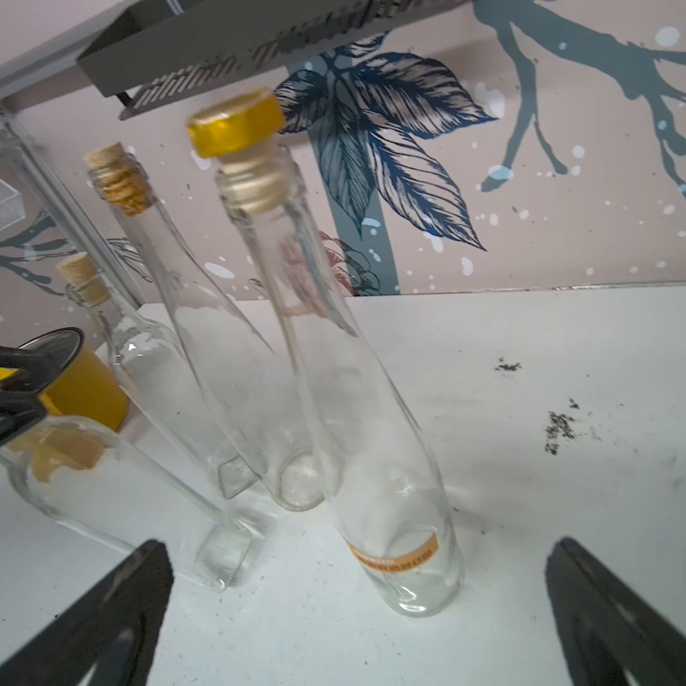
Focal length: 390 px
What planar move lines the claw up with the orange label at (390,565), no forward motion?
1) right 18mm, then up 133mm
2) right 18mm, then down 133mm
2) right 18mm, then down 133mm
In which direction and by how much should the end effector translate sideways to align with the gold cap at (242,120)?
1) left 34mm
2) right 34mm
1) left 34mm
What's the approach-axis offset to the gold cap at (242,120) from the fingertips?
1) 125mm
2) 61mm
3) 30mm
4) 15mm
2) 61mm
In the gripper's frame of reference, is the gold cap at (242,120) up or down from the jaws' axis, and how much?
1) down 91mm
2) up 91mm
2) up 91mm
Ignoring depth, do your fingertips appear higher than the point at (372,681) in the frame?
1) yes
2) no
1) yes
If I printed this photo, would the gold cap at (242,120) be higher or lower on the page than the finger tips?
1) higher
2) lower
1) higher
